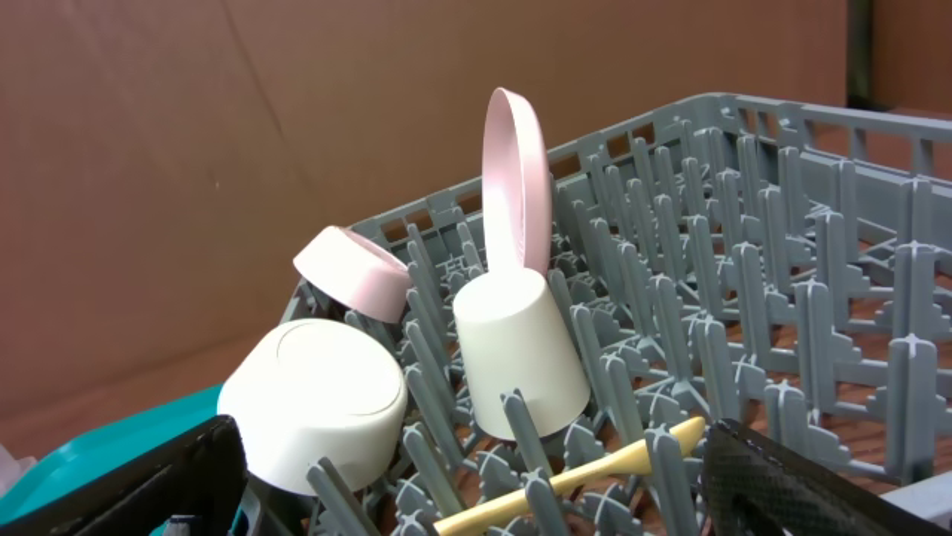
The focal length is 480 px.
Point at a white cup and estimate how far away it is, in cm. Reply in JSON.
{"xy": [521, 356], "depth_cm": 27.0}
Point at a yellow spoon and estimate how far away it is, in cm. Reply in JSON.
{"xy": [626, 462], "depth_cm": 24.7}
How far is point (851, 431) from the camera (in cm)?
25.1
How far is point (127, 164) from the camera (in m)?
0.559
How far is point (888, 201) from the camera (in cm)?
35.0
